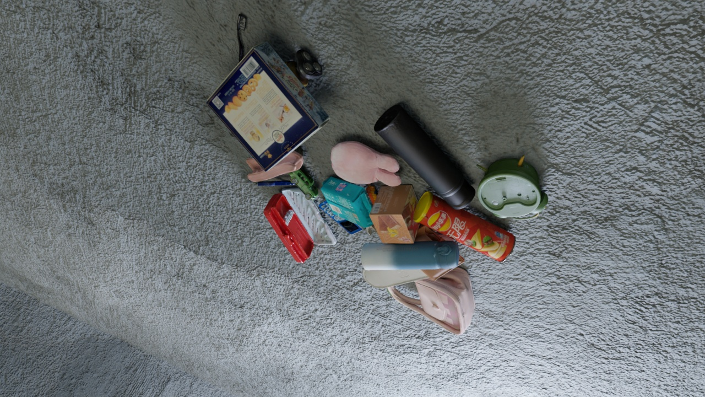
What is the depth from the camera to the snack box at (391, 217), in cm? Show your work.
Edges: (394, 186), (394, 243)
Real size across the line of sight ≈ 12.6 cm
Size in the image = 243 - 186 = 57 px
Focal length ≈ 510 px
Depth = focal length * real size / size in the image = 510 * 12.6 / 57 = 112.7 cm
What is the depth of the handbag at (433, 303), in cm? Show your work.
Edges: (388, 291), (472, 291)
Real size across the line of sight ≈ 22.2 cm
Size in the image = 472 - 388 = 84 px
Depth = focal length * real size / size in the image = 510 * 22.2 / 84 = 134.8 cm
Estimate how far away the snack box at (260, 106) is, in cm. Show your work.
Edges: (236, 66), (301, 145)
Real size across the line of sight ≈ 19.4 cm
Size in the image = sqrt((301 - 236)^2 + (145 - 66)^2) = 102 px
Depth = focal length * real size / size in the image = 510 * 19.4 / 102 = 97.0 cm
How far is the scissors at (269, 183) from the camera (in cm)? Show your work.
Edges: (242, 183), (294, 183)
Real size across the line of sight ≈ 12.6 cm
Size in the image = 294 - 242 = 52 px
Depth = focal length * real size / size in the image = 510 * 12.6 / 52 = 123.6 cm
